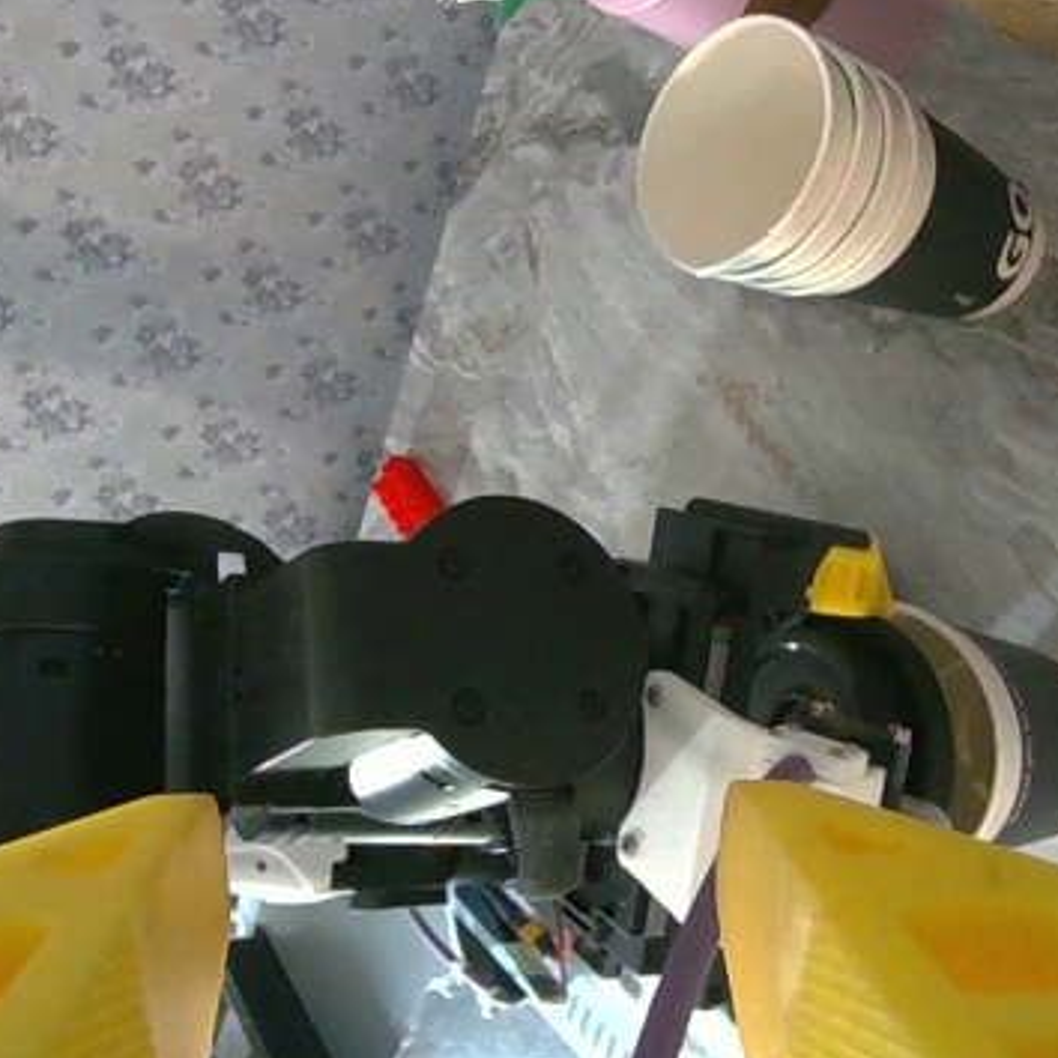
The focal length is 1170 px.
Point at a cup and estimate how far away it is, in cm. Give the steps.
Location: (793, 174)
Endpoints: (820, 293), (870, 68)
Size in pixels = √((870 - 820)² + (293 - 68)²) = 230 px
Actual size ≈ 7.8 cm
Depth = focal length · actual size / size in pixels = 1170 · 7.8 / 230 = 39.7 cm
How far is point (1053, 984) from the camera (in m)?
0.07
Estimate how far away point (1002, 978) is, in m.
0.07
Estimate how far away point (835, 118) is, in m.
0.37
